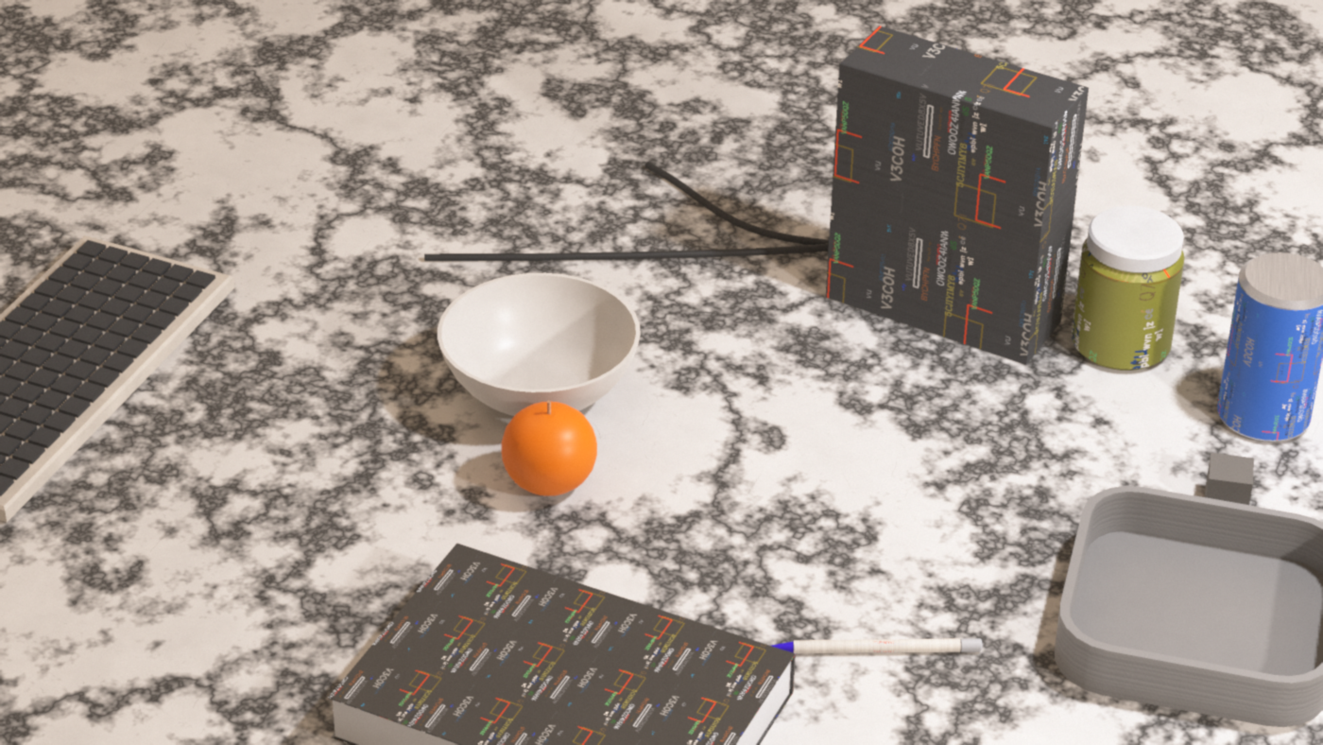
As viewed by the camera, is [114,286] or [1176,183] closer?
[114,286]

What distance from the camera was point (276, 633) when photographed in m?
1.882

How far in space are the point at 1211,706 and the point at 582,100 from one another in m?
0.832

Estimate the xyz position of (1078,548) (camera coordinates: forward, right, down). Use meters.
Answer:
(1.904, 0.272, 0.115)

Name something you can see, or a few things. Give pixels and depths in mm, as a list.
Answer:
- bowl (539, 340): 2124 mm
- can (1274, 348): 2005 mm

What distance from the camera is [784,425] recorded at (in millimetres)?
2065

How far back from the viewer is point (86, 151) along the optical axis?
7.670ft

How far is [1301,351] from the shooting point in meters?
2.007

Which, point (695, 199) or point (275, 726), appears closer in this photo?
point (275, 726)

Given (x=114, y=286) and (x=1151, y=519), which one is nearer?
(x=1151, y=519)

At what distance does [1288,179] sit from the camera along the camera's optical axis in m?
2.331

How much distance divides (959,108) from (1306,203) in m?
0.405

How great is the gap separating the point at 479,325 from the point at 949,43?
0.593m

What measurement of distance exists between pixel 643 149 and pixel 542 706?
2.259 feet

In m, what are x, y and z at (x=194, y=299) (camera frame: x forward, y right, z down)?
(2.152, -0.344, -0.054)

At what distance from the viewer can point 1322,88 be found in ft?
8.017

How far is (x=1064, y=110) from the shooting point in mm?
2022

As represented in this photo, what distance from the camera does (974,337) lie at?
7.011 feet
